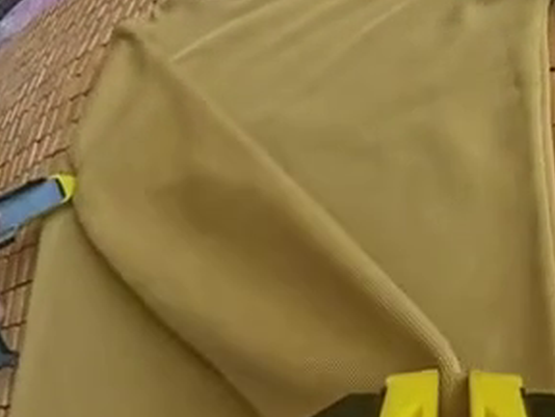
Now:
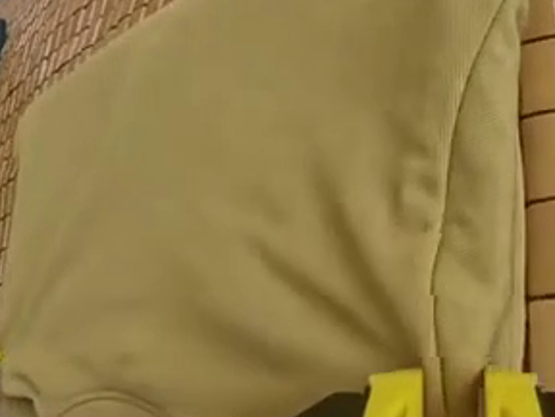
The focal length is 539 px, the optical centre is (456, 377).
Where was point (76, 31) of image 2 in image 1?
[73, 118]
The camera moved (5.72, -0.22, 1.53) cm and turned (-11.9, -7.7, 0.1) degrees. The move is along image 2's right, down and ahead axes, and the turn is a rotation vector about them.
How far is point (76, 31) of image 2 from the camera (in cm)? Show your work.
Same point in image 1: (73, 118)
Lens distortion: too large to triangulate
Estimated depth ≈ 41.6 cm
